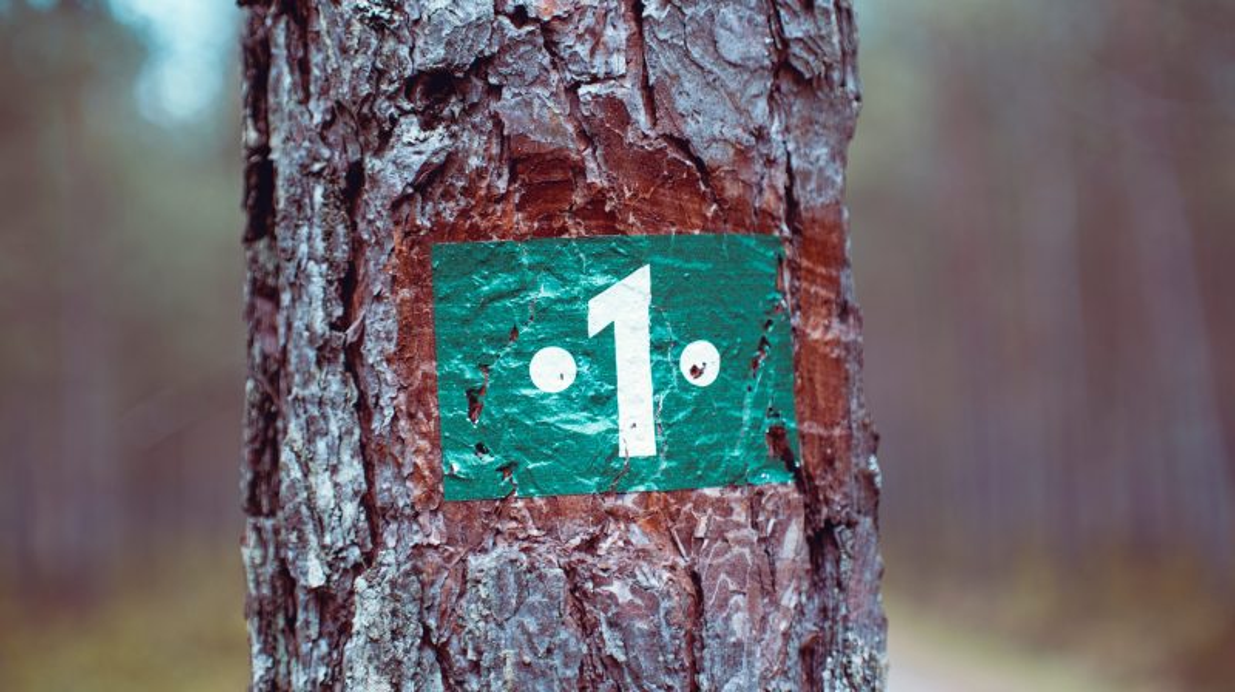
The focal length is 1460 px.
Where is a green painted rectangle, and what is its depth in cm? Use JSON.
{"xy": [575, 376], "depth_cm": 59.8}
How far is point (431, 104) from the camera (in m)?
0.604
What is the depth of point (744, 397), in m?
0.618
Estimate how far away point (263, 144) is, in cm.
67.0
